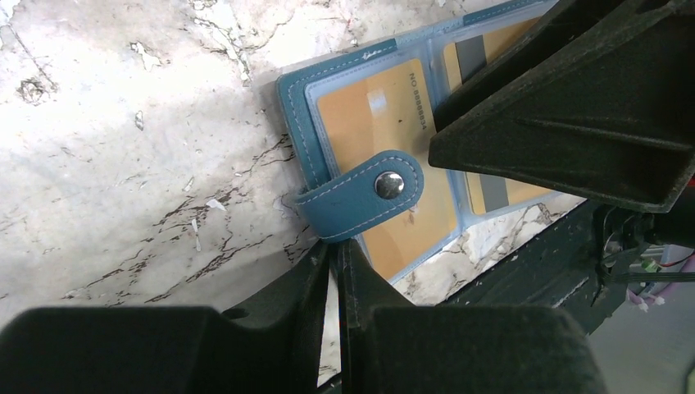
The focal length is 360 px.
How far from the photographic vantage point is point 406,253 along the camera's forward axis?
0.167 metres

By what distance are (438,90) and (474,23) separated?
0.111ft

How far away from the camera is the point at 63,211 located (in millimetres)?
103

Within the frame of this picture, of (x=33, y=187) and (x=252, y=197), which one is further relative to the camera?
(x=252, y=197)

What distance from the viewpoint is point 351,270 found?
0.342 feet

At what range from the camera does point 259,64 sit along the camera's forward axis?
124mm

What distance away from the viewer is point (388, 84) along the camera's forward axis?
0.143 metres

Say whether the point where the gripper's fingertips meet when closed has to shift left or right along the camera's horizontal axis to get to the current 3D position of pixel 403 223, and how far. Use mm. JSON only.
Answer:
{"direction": "right", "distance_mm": 31}

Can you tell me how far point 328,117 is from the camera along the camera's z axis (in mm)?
132

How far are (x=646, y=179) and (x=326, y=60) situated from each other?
11.7cm

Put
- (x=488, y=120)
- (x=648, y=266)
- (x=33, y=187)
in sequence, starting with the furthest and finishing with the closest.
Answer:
(x=648, y=266) > (x=488, y=120) > (x=33, y=187)

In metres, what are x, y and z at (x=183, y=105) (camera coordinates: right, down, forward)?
(-0.054, -0.031, 0.114)

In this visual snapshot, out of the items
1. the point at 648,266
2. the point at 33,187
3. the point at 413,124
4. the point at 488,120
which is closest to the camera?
the point at 33,187

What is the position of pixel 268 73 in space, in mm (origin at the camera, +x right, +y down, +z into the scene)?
(-29, -46, 127)

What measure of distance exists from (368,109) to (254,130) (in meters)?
0.045

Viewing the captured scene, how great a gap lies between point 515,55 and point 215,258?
139 millimetres

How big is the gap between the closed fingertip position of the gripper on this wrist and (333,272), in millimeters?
11

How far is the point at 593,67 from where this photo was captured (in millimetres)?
109

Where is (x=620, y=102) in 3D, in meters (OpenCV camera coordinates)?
(0.085, -0.031, 0.111)

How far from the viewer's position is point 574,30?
0.422 ft

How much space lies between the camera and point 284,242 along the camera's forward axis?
14.2 cm

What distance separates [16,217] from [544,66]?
16.4 centimetres

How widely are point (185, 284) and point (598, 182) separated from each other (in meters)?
0.151

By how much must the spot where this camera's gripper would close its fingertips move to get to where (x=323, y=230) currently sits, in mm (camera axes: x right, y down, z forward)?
(-3, -8, -18)

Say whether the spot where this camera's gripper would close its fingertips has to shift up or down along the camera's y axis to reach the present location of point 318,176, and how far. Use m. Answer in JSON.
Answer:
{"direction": "up", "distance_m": 0.028}

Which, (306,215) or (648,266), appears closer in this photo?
(306,215)

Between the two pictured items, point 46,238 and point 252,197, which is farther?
point 252,197
